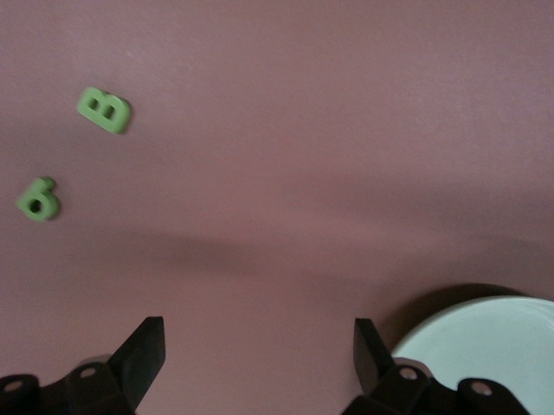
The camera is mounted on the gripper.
### how far is it the green plate at <494, 345> to the surface at <252, 89>
Give it in centimeters. Answer in a sentence.
It's about 28.9 cm.

### From the camera, how far is the green plate at <494, 345>? Give it in centimeters. Answer in a sentence.
Its depth is about 28.2 cm.

### what is distance of the surface at <339, 374> to the camera
Give it in centimeters. Tell me briefly.
Somewhere near 29.7 cm.

### Give the depth of the surface at <164, 172> relative to the camera. Give it in centimeters. Answer in a sentence.
The surface at <164, 172> sits about 25.6 cm away.

### Distance of the surface at <63, 369> from the lens? Give it in centimeters. Answer in a sentence.
The depth is 30.2 cm.

